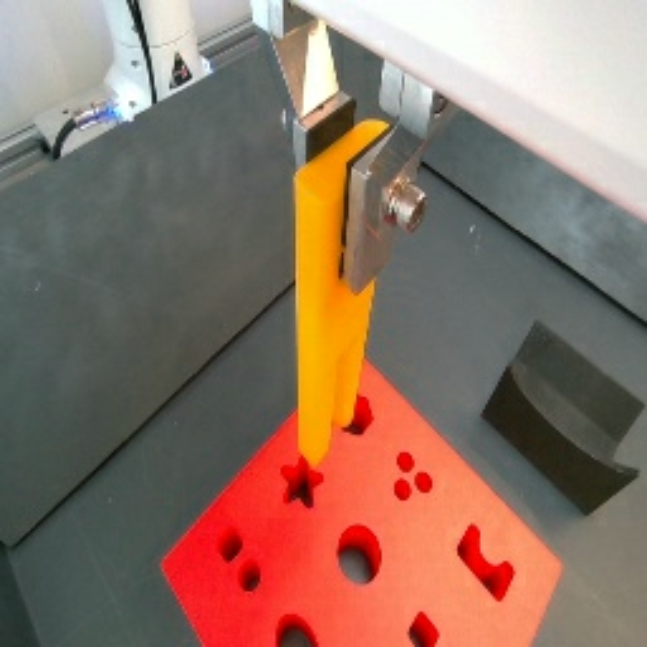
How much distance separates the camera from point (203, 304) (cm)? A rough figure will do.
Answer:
44
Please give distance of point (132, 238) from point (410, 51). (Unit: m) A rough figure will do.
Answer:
0.38
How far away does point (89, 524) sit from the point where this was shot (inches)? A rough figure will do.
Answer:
15
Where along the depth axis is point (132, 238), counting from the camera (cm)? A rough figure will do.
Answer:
40
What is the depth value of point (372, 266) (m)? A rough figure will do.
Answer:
0.14
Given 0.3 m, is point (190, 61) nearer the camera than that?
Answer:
No.
